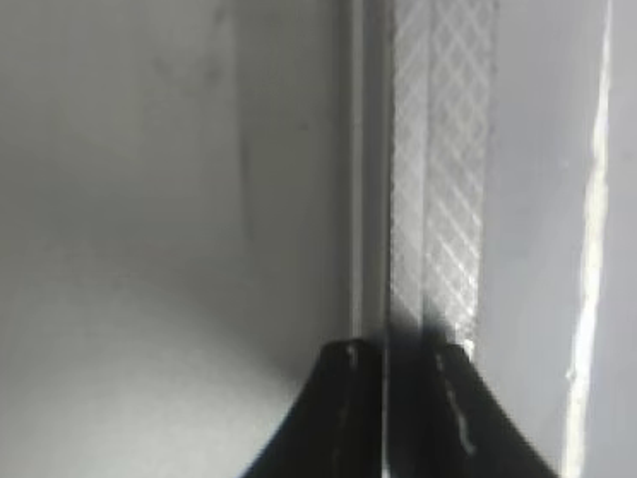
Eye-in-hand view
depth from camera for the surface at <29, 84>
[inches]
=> 4.2in.
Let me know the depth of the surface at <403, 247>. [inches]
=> 4.3in.
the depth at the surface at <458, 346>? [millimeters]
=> 122mm.
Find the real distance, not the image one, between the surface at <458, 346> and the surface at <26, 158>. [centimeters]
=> 6.4cm.
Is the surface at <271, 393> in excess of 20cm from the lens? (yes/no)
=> No.
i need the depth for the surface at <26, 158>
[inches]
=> 4.3in.
